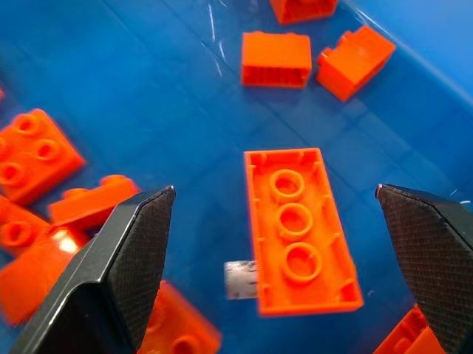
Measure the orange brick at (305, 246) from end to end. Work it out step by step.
True size ≈ 6.1 cm
Opposite edges: (295, 150), (312, 313)
Size in the image = √((312 − 295)² + (313 − 150)²) = 164 px
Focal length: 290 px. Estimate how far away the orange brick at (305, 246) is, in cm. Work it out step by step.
Depth = focal length × true size / size in the image = 290 × 6.1 / 164 = 10.8 cm
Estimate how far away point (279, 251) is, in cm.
10.2
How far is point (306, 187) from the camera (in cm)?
11.6
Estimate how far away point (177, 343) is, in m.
0.094
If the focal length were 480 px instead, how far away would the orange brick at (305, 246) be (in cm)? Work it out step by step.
Depth = focal length × true size / size in the image = 480 × 6.1 / 164 = 17.9 cm
